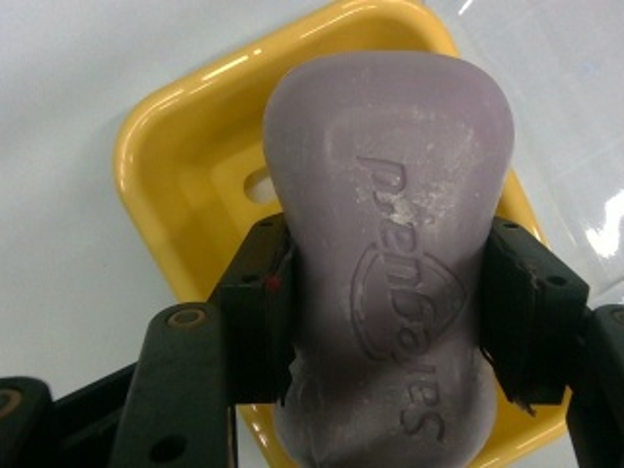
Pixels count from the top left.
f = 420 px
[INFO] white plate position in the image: White plate not found
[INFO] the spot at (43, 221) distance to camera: 14.5 cm
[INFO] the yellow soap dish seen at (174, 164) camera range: 12.1 cm
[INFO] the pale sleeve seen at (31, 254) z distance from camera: No pale sleeve in this image
